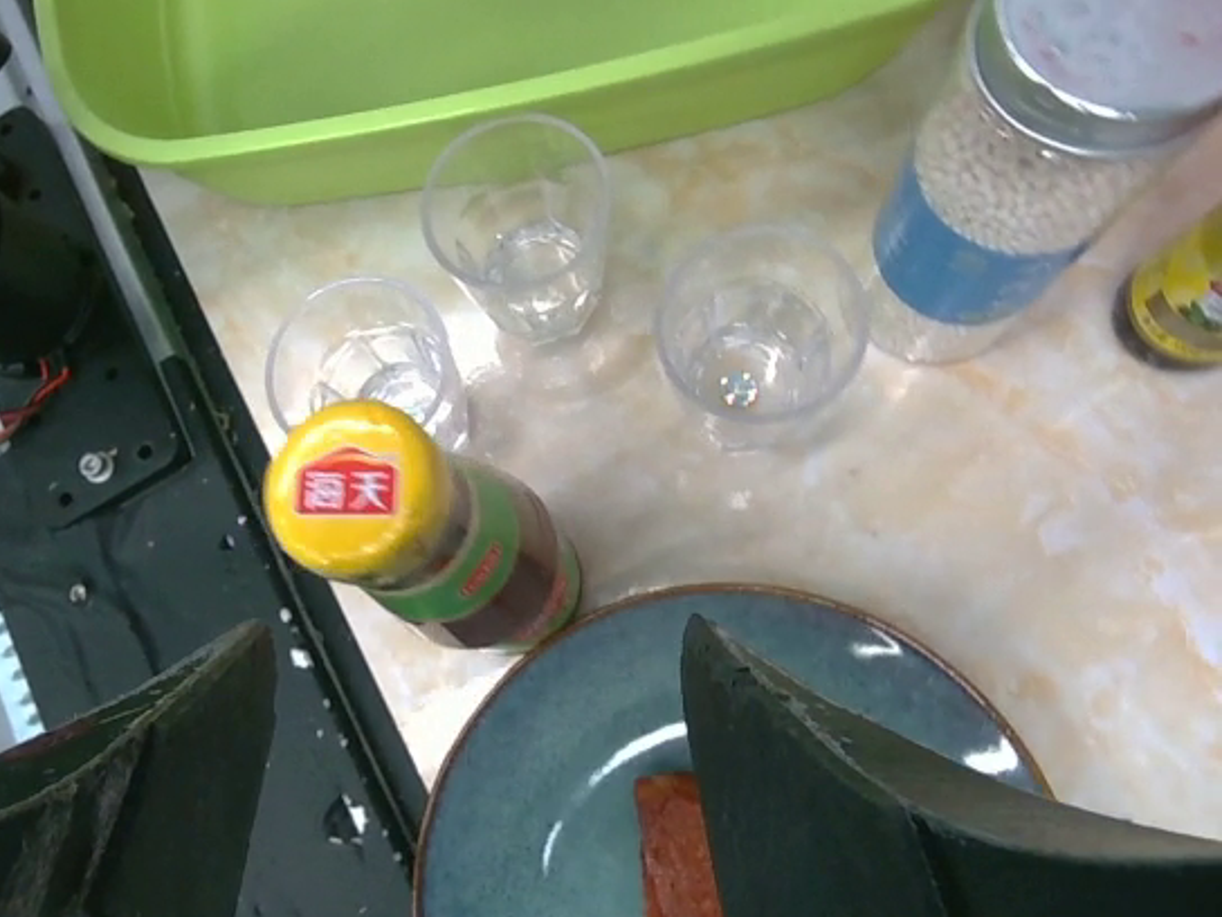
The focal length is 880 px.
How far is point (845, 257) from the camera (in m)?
0.336
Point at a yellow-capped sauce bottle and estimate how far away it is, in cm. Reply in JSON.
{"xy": [450, 542], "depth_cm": 17.0}
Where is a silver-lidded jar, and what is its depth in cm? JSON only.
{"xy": [1083, 77], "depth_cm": 18.4}
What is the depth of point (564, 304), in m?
0.328
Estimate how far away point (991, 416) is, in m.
0.318
